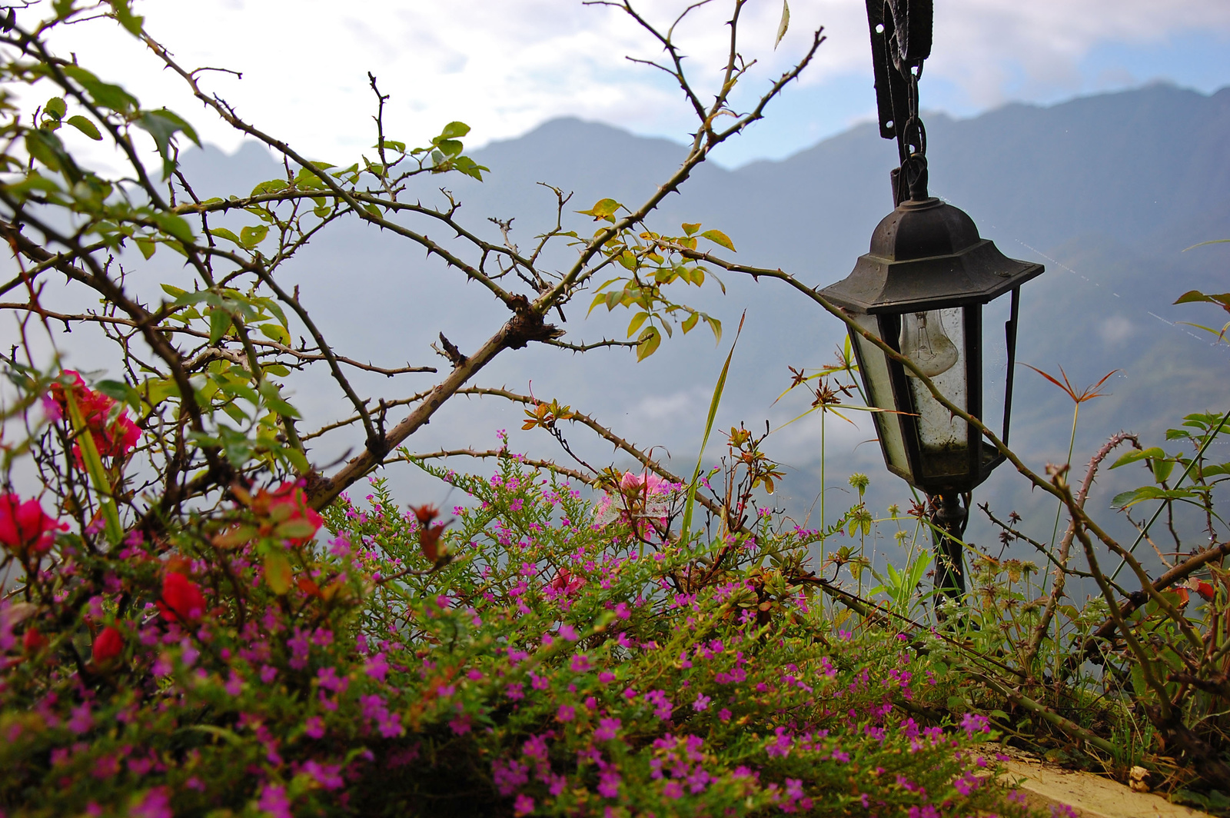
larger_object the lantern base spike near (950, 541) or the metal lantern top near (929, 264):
the metal lantern top
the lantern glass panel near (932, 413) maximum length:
16.5 cm
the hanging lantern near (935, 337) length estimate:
28.0 cm
